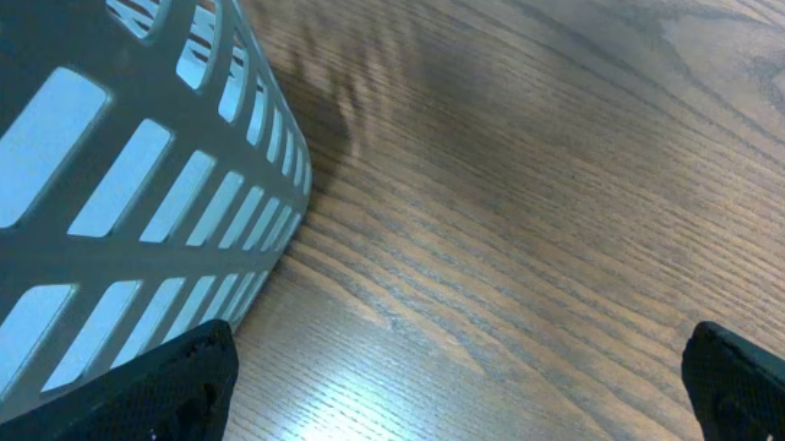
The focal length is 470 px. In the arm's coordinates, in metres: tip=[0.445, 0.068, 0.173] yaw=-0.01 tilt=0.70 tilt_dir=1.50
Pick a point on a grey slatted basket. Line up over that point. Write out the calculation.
Grey slatted basket: pixel (152, 161)
Where the gripper would land: (438, 317)
Error right in the image ≈ -0.064 m
Error up in the image ≈ 0.036 m
Image right, in the arm's axes = (cos(yaw), sin(yaw)) = (cos(-0.01), sin(-0.01)) = (1.000, -0.010)
Image up, in the arm's axes = (-sin(yaw), cos(yaw)) = (0.010, 1.000)
Move = error right × image right + error up × image up = -0.064 × (1.000, -0.010) + 0.036 × (0.010, 1.000) = (-0.064, 0.037) m
New position = tip + move = (0.445, 0.068) + (-0.064, 0.037) = (0.381, 0.105) m
Distance to move = √((-0.064)² + 0.037²) = 0.074 m
Lined up to begin with (within 0.02 m)? 0.074 ≥ 0.02, so no
